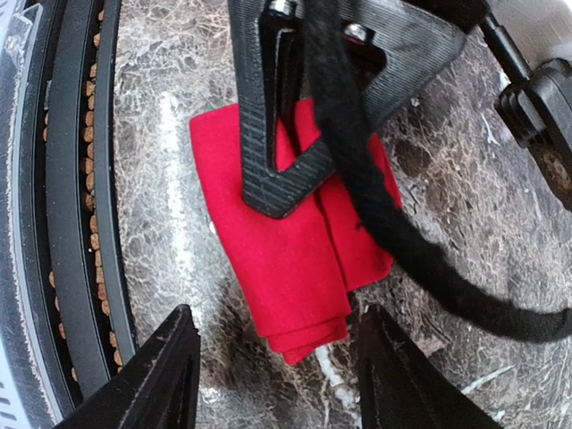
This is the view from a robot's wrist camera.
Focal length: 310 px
Q1. Out of point (202, 164) and point (218, 12), which one is the farther away?
A1. point (218, 12)

Q2. What is the distance between the camera and point (88, 59)? Use cm.
A2. 12.6

Q3. Depth estimate for point (169, 248), please. Use cm.
A3. 11.8

Q4. Tell me the distance between the camera and point (165, 218). Use cm.
A4. 11.9

Q5. Point (88, 59) and point (218, 12): distance? Use cm.
A5. 7.2

Q6. Can you tell how far point (362, 264) is from the camera? Use cm.
A6. 11.0

Q7. What depth would a depth sensor at the camera report for point (318, 258)? Use cm.
A7. 9.9

